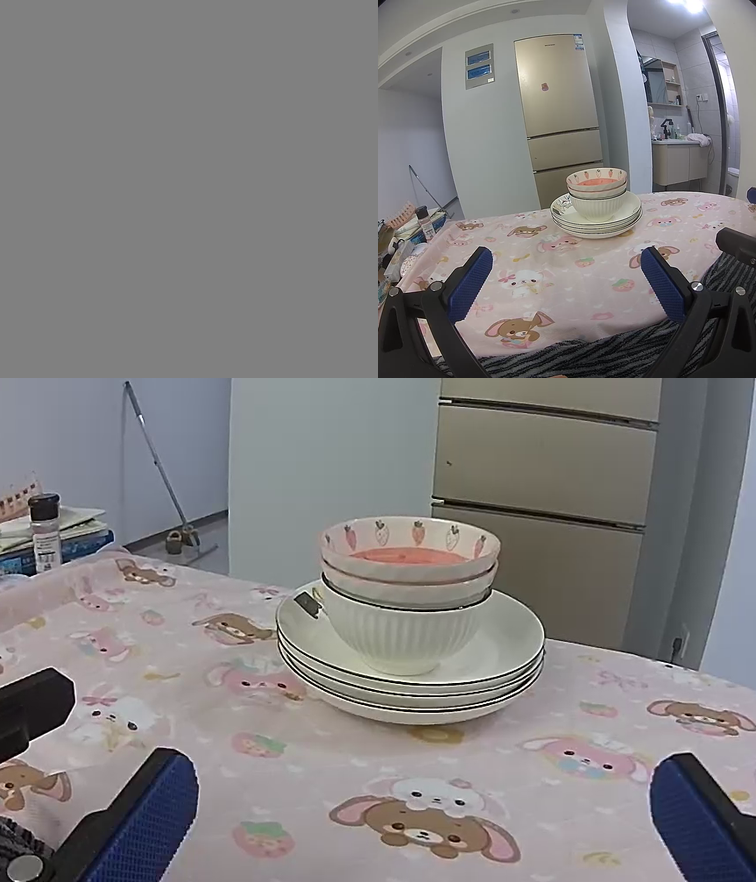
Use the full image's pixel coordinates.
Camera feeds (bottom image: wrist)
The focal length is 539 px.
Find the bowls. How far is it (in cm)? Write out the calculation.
Position in the image: (410, 573)
Opposite edges: (326, 584), (491, 589)
Apparent size = √((491 - 326)² + (589 - 584)²) = 165 px
True size ≈ 10.6 cm
Depth = focal length × true size / apparent size = 539 × 10.6 / 165 = 34.6 cm
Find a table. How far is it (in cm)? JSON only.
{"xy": [597, 802], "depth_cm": 29.3}
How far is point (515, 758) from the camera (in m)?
0.333
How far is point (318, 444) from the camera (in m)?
1.893
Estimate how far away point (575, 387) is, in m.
1.143
